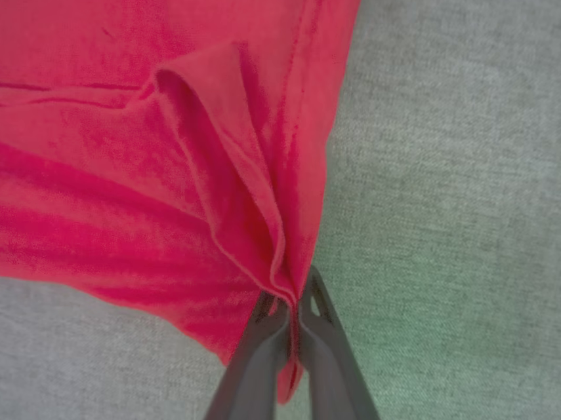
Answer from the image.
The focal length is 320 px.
Looking through the camera, point (88,107) is about 10.7cm away.
The range from the camera to point (364,76) is 10.3cm.
Relative to the camera, point (218,164) sits at a depth of 10.4cm.
Point (540,158) has a depth from the camera of 10.0cm.
